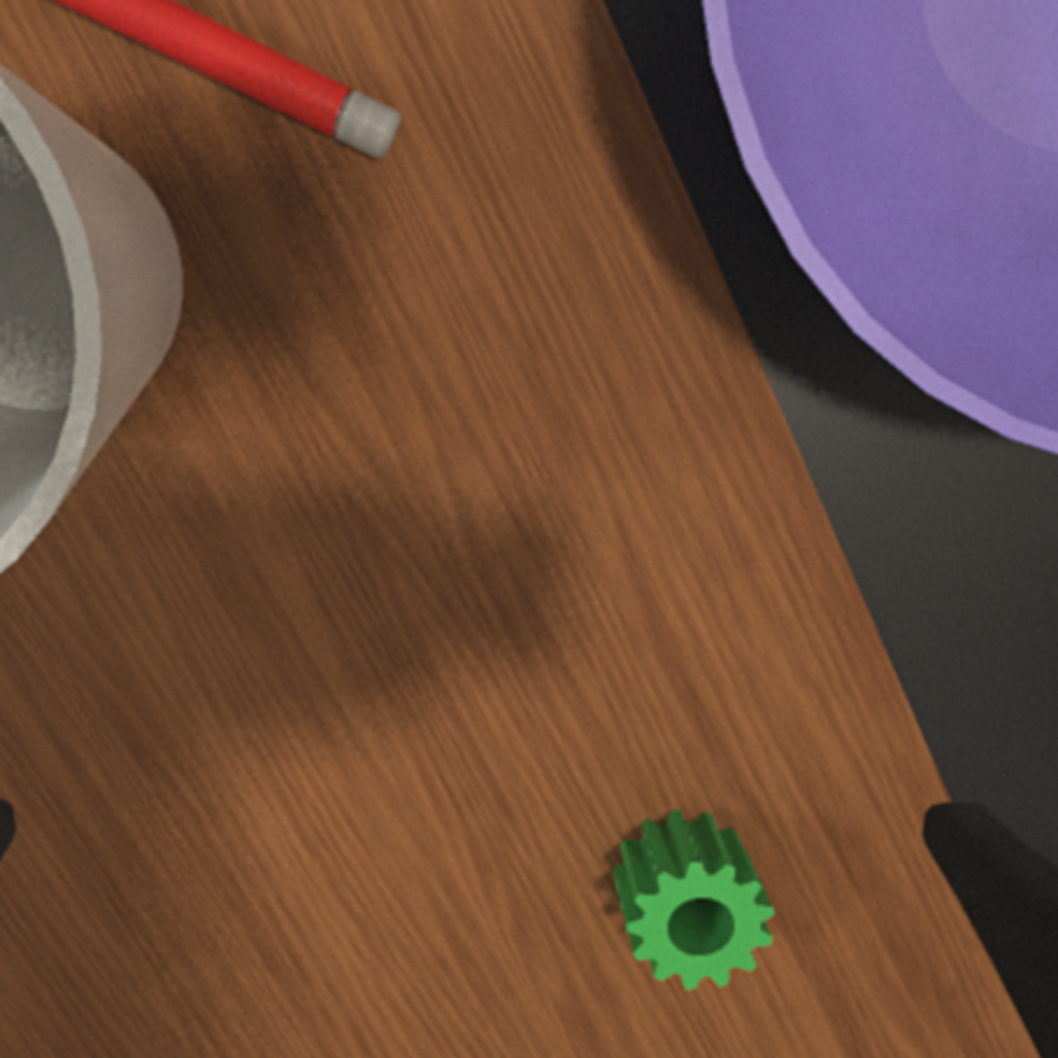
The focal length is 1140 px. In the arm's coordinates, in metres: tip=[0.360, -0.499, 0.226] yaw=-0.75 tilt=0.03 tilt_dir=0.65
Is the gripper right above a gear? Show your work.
Gear: pixel (698, 924)
Where the gripper would land: (461, 497)
Error right in the picture ≈ 0.052 m
Error up in the picture ≈ -0.094 m
Picture right, in the arm's axes = (cos(yaw), sin(yaw)) = (cos(-0.75), sin(-0.75)) = (0.732, -0.682)
Picture up, in the arm's axes = (-sin(yaw), cos(yaw)) = (0.682, 0.732)
Move = error right × picture right + error up × picture up = 0.052 × (0.732, -0.682) + (-0.094) × (0.682, 0.732) = (-0.026, -0.104) m
Goal = tip + move = (0.360, -0.499) + (-0.026, -0.104) = (0.334, -0.603) m
Distance to move = √((-0.026)² + (-0.104)²) = 0.107 m
Lined up (within 0.02 m)? 0.107 ≥ 0.02, so no
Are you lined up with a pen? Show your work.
Pen: pixel (152, 19)
Where the gripper would land: (461, 497)
Error right in the picture ≈ -0.054 m
Error up in the picture ≈ 0.089 m
Picture right, in the arm's axes = (cos(yaw), sin(yaw)) = (cos(-0.75), sin(-0.75)) = (0.732, -0.682)
Picture up, in the arm's axes = (-sin(yaw), cos(yaw)) = (0.682, 0.732)
Move = error right × picture right + error up × picture up = -0.054 × (0.732, -0.682) + 0.089 × (0.682, 0.732) = (0.021, 0.102) m
Goal = tip + move = (0.360, -0.499) + (0.021, 0.102) = (0.381, -0.397) m
Distance to move = √(0.021² + 0.102²) = 0.104 m
Lined up (within 0.02 m)? 0.104 ≥ 0.02, so no
